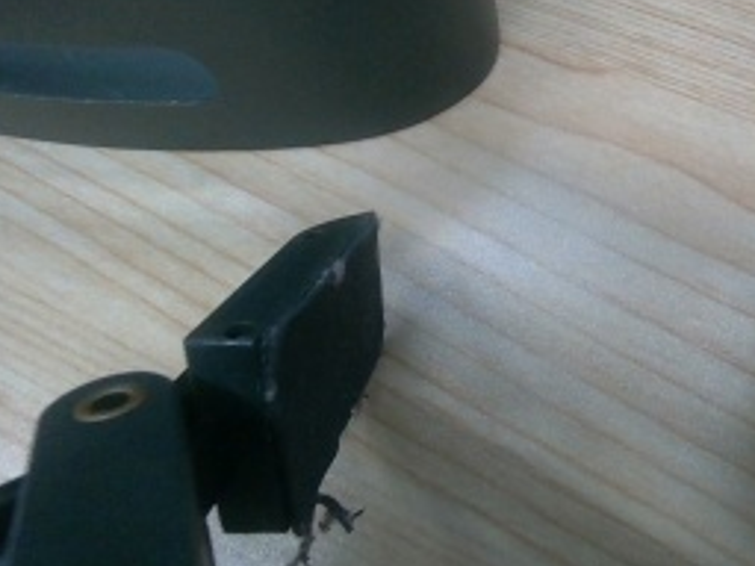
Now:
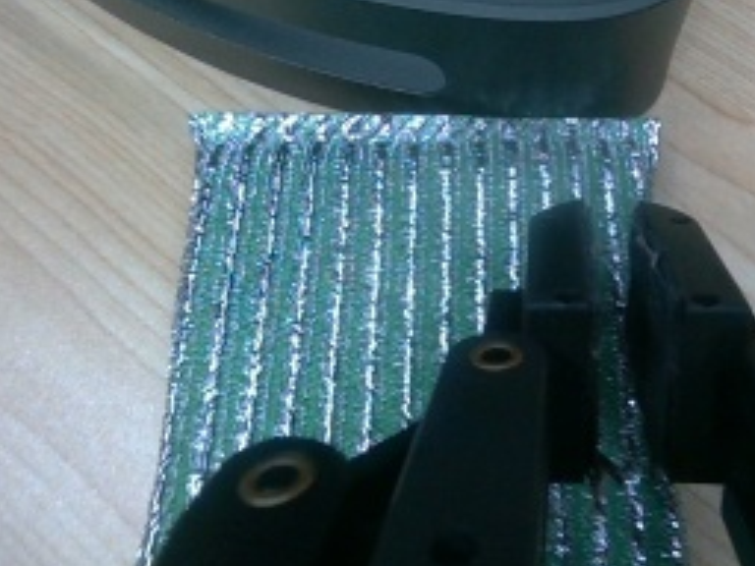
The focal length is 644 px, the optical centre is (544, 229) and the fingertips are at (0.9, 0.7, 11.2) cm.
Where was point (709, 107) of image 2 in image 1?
[554, 65]
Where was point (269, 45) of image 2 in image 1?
[5, 82]
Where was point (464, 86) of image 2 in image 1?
[244, 83]
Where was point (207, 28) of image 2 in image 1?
out of view
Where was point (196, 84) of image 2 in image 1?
out of view
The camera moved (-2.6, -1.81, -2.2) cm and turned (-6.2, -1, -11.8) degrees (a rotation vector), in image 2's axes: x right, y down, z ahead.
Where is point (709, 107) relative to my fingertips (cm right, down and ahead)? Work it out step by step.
In image 1: (554, 65)
Lens distortion: small
With the camera's turn undone = (554, 65) rotated by (6.2, 1, 11.8) degrees = (608, -4)
Parallax in y = -4 - 107 = -111 px
Pixels from centre = -4 - 229 = -233 px
Depth = (focal length * move down - pixels from centre * move ahead) / parallax = (644 * (-1.81) - (-233) * (-2.2)) / (-111) = (-1165.64 - 512.6) / (-111) = -1678.24 / (-111) = 15.1 cm
Right of the camera = (x - centre x) * depth / focal length = (709 - 544) * 15.1 / 644 = 3.9 cm
Down from the camera = (y - centre y) * depth / focal length = (107 - 229) * 15.1 / 644 = -2.9 cm
Offset = (right, down, depth) - fingertips = (3.9, -2.9, 15.1) - (0.9, 0.7, 11.2) = (3.0, -3.6, 3.9) cm
Is that point where the fingertips would close? no
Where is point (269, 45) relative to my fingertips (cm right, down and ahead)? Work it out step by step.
In image 1: (5, 82)
Lens distortion: small
With the camera's turn undone = (5, 82) rotated by (6.2, 1, 11.8) degrees = (52, -101)
Parallax in x = 52 - 269 = -217 px
Pixels from centre = 52 - 544 = -492 px
Depth = (focal length * move right - pixels from centre * move ahead) / parallax = (644 * (-2.6) - (-492) * (-2.2)) / (-217) = (-1674.4 - 1082.4) / (-217) = -2756.8 / (-217) = 12.7 cm
Right of the camera = (x - centre x) * depth / focal length = (269 - 544) * 12.7 / 644 = -5.4 cm
Down from the camera = (y - centre y) * depth / focal length = (45 - 229) * 12.7 / 644 = -3.6 cm
Offset = (right, down, depth) - fingertips = (-5.4, -3.6, 12.7) - (0.9, 0.7, 11.2) = (-6.3, -4.3, 1.5) cm
Is that point where the fingertips would close? no
